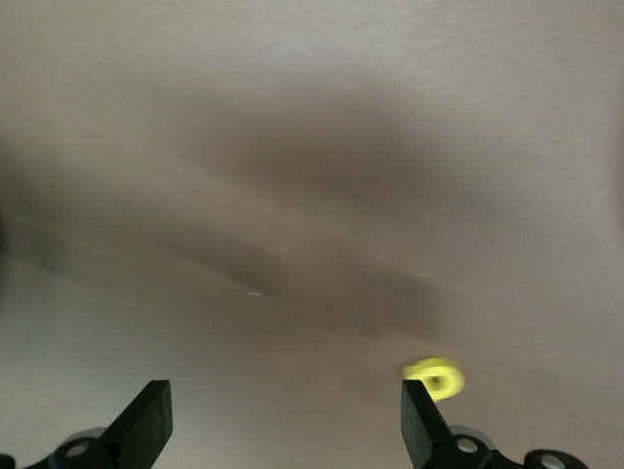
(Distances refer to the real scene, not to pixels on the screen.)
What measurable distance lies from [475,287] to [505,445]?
4.70 inches

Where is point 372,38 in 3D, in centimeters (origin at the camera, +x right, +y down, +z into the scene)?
(2.4, -7.8, 15.6)

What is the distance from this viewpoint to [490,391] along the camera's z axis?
0.736 ft

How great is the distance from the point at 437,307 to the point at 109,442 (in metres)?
0.156

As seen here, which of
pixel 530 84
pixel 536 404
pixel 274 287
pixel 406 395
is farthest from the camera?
pixel 536 404

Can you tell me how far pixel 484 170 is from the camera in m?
0.174

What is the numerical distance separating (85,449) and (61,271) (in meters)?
0.135

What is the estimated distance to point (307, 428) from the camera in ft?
0.802

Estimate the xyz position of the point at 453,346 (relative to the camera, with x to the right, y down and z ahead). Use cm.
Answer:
(7.8, 6.1, 21.3)

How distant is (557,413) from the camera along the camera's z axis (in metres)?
0.228

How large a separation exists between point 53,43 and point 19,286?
131 millimetres

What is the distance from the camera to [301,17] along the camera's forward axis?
15.5cm

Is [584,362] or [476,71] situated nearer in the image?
[476,71]

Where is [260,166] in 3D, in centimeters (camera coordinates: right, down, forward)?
(-2.4, -3.1, 17.9)

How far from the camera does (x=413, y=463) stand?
0.420 feet

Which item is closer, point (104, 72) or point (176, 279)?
point (104, 72)

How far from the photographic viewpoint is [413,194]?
0.592ft

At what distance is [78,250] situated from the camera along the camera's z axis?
20.2cm

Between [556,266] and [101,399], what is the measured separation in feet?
0.903

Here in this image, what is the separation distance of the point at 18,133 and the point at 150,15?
0.085 meters

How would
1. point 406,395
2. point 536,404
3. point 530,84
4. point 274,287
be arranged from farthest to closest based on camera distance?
point 536,404 > point 274,287 > point 530,84 > point 406,395

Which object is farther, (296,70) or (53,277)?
(53,277)

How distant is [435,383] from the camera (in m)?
0.220
